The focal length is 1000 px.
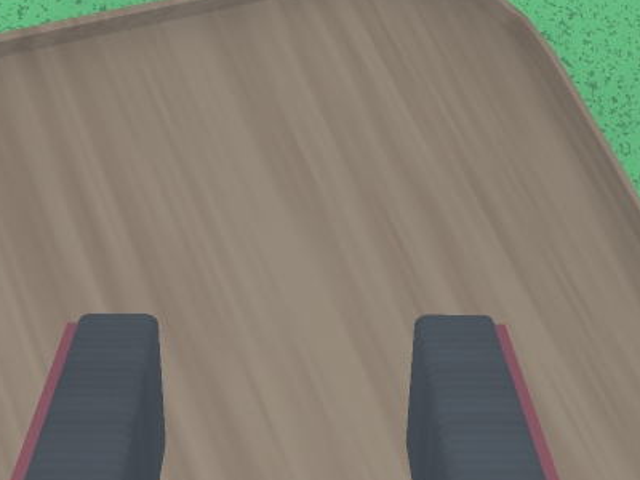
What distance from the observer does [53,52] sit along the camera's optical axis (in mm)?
265

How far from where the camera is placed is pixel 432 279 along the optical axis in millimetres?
269

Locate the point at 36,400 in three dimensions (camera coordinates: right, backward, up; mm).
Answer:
(-65, -228, -37)

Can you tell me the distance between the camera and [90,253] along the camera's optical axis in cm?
24.5

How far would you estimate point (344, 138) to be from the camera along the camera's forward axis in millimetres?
279

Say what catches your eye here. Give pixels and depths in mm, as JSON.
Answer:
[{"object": "tray", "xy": [261, 282], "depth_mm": 255}]

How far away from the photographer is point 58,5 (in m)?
0.274

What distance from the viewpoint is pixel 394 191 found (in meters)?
0.276

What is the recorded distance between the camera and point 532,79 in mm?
306

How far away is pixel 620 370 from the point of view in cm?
27.3
